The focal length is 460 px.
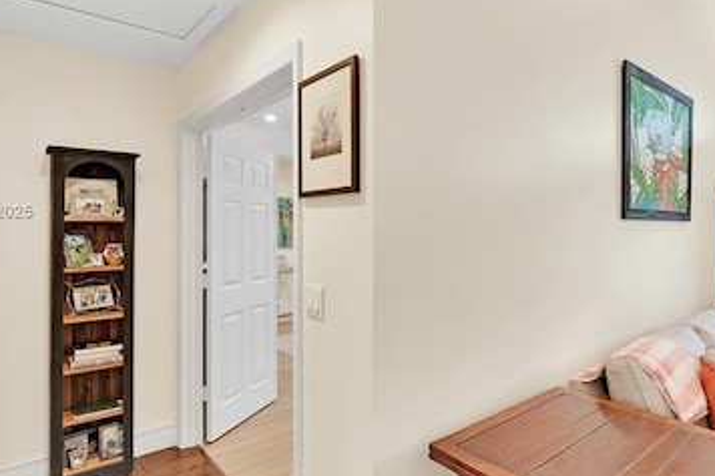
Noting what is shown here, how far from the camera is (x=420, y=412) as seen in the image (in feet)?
4.88

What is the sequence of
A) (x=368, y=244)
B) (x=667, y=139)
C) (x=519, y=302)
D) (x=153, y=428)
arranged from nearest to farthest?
(x=368, y=244), (x=519, y=302), (x=667, y=139), (x=153, y=428)

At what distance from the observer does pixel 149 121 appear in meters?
3.01

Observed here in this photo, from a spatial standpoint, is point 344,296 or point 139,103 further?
point 139,103

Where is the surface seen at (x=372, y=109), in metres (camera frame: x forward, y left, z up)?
(1.35, -0.06, 0.38)

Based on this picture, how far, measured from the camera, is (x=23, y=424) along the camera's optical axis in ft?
8.97

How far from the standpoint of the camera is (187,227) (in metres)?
3.05

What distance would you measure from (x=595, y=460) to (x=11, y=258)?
2839mm

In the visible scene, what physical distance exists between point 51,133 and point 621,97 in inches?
120

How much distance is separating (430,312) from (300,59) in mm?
1025

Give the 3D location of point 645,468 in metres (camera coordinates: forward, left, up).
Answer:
(1.21, -0.80, -0.63)

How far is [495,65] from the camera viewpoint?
5.29ft

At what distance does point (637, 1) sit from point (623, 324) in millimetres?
1764

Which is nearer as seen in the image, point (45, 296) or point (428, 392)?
point (428, 392)

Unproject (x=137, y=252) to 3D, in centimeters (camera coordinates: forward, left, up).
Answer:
(298, 126, -7)

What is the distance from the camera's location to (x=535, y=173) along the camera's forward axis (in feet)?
5.80

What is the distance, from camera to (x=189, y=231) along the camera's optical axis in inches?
120

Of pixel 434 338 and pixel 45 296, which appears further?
pixel 45 296

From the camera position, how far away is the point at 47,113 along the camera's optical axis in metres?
2.73

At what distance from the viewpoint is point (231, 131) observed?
3.63 meters

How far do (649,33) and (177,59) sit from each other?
2.77m

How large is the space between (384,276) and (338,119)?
0.52 meters

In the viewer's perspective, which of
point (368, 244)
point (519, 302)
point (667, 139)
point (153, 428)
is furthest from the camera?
point (153, 428)
